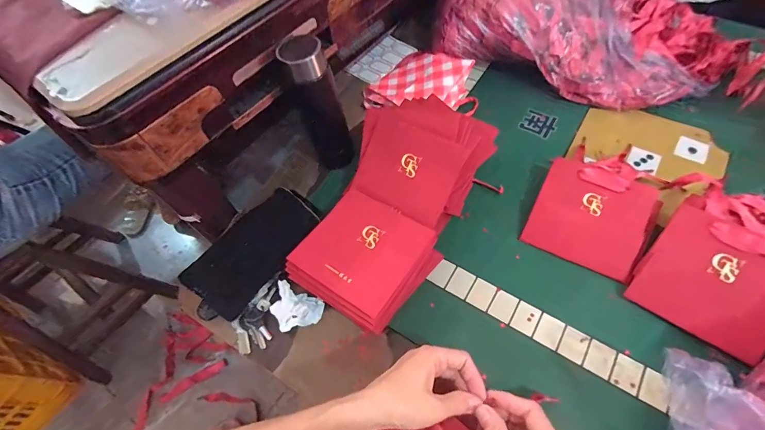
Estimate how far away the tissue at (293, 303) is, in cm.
48.6
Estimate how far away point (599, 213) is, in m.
0.489
